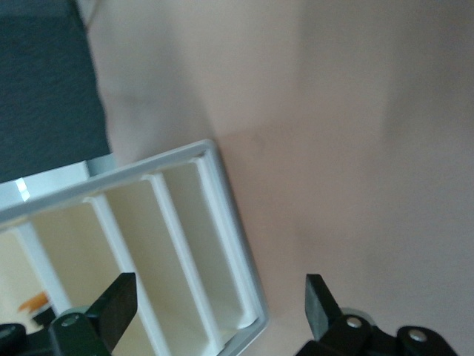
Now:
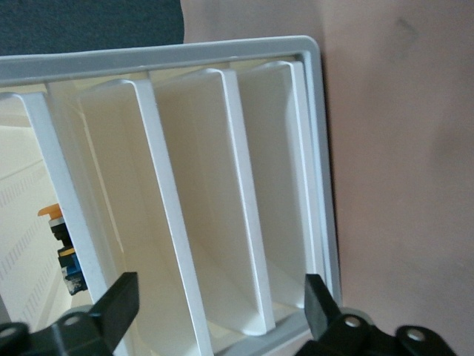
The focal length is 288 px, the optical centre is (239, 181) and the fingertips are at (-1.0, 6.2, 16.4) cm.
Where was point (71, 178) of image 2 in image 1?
[54, 270]
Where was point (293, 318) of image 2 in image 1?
[235, 338]
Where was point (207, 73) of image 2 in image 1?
[142, 180]
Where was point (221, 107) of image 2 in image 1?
[155, 200]
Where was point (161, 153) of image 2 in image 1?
[119, 241]
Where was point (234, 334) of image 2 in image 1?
out of view
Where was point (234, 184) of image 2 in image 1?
[174, 250]
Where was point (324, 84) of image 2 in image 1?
[223, 166]
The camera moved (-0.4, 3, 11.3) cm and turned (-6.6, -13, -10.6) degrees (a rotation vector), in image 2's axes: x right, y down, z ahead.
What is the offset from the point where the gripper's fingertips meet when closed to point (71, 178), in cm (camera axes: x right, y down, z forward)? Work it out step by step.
Same point in image 1: (54, 270)
Lens distortion: small
With the camera's turn undone = (54, 270) rotated by (6.6, 13, 10.6) degrees = (130, 202)
Disparity in x = 130 - 71 = 59 px
Pixels from centre = 130 - 239 = -109 px
Depth = (focal length · move right - pixels from centre · move ahead) / disparity = (288 · (-0.4) - (-109) · 11.3) / 59 = (-115.2 - (-1231.7)) / 59 = 1116.5 / 59 = 18.9 cm
Right of the camera = (x - centre x) · depth / focal length = (71 - 239) · 18.9 / 288 = -11.0 cm
Down from the camera = (y - centre y) · depth / focal length = (178 - 181) · 18.9 / 288 = -0.2 cm
From the fingertips = (right, down, depth) - fingertips = (-11.0, -0.2, 18.9) - (-1.0, 6.2, 16.4) = (-10.0, -6.4, 2.5) cm
If I closed now, would that point be between the fingertips? no
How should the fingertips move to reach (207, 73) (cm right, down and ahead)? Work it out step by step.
Same point in image 1: (142, 180)
Lens distortion: small
With the camera's turn undone = (142, 180) rotated by (6.6, 13, 10.6) degrees = (215, 136)
Disparity in y = 136 - 73 = 63 px
Pixels from centre = 136 - 181 = -45 px
Depth = (focal length · move down - pixels from centre · move ahead) / disparity = (288 · 3 - (-45) · 11.3) / 63 = (864 - (-508.5)) / 63 = 1372.5 / 63 = 21.8 cm
Right of the camera = (x - centre x) · depth / focal length = (207 - 239) · 21.8 / 288 = -2.4 cm
Down from the camera = (y - centre y) · depth / focal length = (73 - 181) · 21.8 / 288 = -8.2 cm
From the fingertips = (right, down, depth) - fingertips = (-2.4, -8.2, 21.8) - (-1.0, 6.2, 16.4) = (-1.4, -14.4, 5.4) cm
If I closed now, would that point be between the fingertips? no
